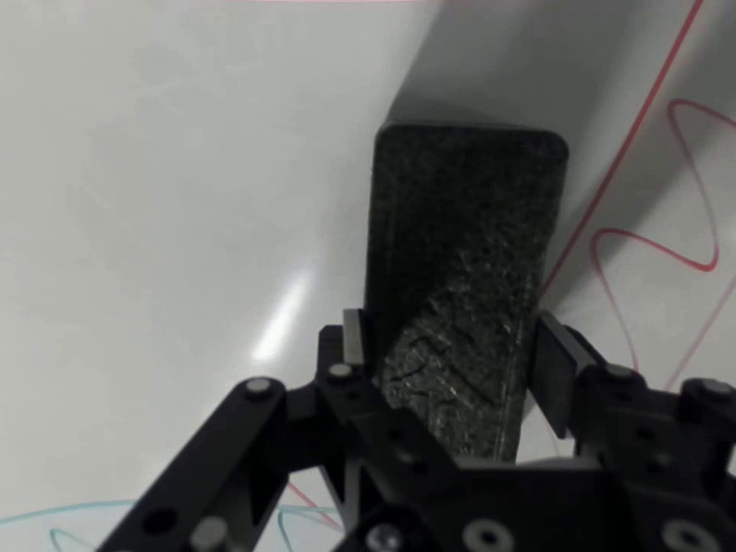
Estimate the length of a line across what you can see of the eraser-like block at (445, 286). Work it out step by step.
Actual size: about 4.9 cm
Edge pixels: (365, 278), (537, 297)
Size in the image = sqrt((537 - 365)^2 + (297 - 278)^2) = 173 px
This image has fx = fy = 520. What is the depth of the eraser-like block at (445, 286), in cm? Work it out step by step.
Distance = focal length * actual size / size in the image = 520 * 4.9 / 173 = 14.7 cm
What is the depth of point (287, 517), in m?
0.23
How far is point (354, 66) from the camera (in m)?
0.16
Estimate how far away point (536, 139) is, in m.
0.14
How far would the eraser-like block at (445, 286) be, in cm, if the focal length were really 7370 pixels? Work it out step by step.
Distance = focal length * actual size / size in the image = 7370 * 4.9 / 173 = 208.7 cm
